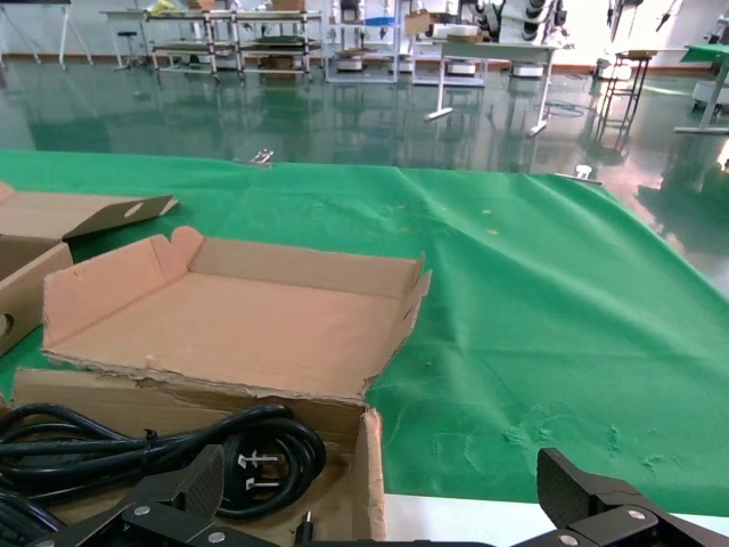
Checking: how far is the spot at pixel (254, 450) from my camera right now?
24.9 centimeters.
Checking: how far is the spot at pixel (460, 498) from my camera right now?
25.2 centimeters.
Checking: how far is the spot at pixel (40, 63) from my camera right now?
496.8 centimeters.
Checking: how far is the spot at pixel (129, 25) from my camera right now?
468.8 centimeters.
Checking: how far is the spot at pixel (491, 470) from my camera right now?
26.7 centimeters.
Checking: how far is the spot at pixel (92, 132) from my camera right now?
317.5 centimeters.
